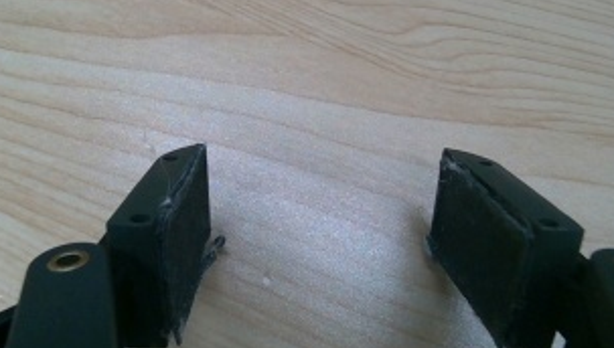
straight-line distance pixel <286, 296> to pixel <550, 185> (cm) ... 7.8
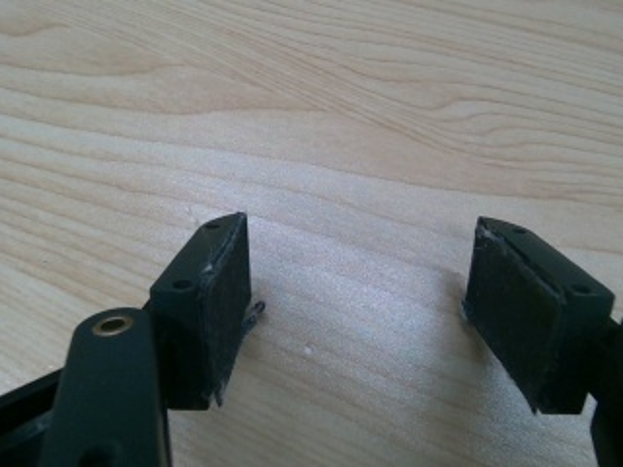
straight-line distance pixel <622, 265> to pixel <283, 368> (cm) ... 9.7
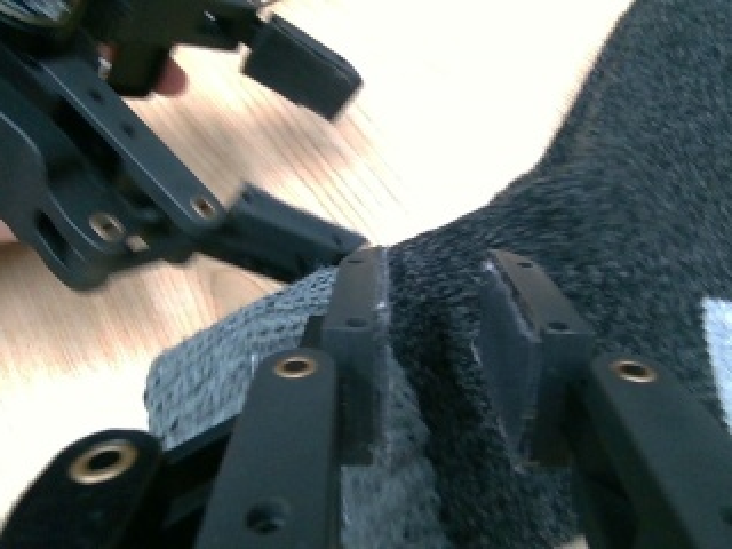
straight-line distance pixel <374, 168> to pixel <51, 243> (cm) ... 11.6
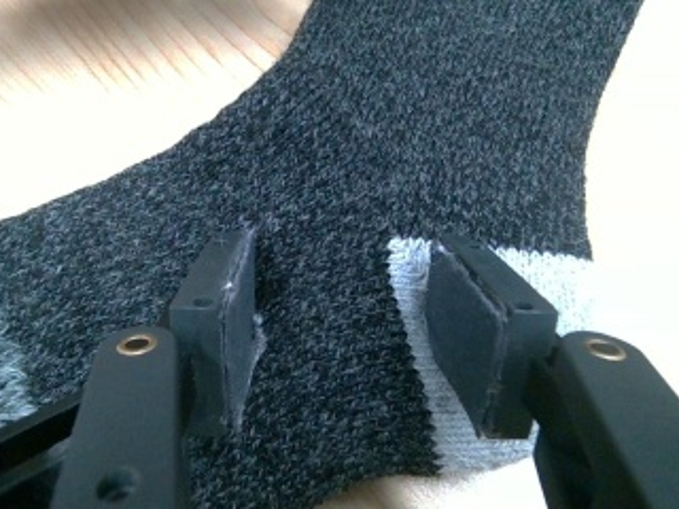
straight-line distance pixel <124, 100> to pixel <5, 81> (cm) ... 4.1
